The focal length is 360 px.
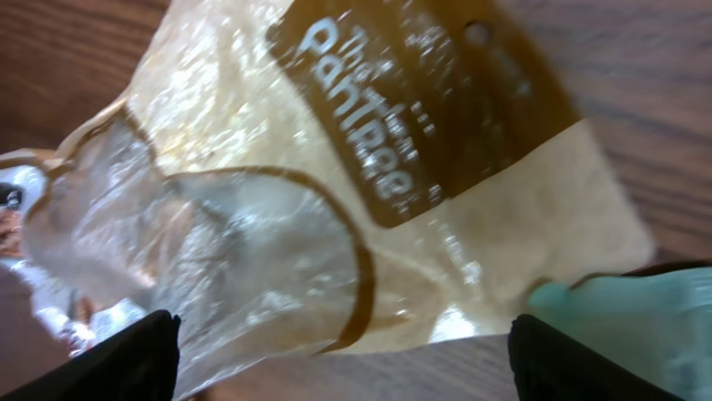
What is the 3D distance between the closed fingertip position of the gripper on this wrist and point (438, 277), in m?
0.040

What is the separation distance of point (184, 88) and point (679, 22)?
0.436 feet

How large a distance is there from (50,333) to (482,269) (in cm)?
25.6

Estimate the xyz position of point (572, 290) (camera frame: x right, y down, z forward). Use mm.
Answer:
(66, 27, 107)

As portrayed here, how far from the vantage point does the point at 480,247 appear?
0.115 metres

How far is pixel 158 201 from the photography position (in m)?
0.121

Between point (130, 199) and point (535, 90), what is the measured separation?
0.132 meters

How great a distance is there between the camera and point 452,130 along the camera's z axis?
101 mm

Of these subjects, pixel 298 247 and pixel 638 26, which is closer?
pixel 638 26

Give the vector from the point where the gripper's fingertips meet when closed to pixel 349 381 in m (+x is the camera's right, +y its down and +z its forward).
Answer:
(-0.001, 0.038, 0.049)

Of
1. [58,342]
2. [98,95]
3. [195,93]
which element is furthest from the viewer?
[58,342]

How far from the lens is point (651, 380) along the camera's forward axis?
104mm

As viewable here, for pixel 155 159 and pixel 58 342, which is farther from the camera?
pixel 58 342

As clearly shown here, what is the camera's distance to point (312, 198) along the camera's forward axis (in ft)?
0.383

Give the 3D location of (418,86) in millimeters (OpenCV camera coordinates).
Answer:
(18, -30, 98)

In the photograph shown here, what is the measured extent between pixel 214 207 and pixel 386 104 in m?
0.066

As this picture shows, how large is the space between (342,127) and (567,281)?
81 millimetres

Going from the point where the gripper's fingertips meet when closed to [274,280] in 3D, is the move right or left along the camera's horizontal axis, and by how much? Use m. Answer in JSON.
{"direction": "left", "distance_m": 0.027}

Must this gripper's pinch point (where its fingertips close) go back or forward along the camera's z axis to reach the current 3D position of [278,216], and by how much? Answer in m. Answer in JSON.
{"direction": "forward", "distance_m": 0.025}

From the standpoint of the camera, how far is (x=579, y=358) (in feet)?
0.225

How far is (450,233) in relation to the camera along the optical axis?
117 mm

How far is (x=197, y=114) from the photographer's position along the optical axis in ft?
0.365

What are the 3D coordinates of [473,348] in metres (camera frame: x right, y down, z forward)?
(0.041, 0.051, 0.122)

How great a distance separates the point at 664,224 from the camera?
96mm

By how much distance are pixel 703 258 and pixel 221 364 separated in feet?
0.494

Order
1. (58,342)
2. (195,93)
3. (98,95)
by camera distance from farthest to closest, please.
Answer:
(58,342) > (98,95) > (195,93)
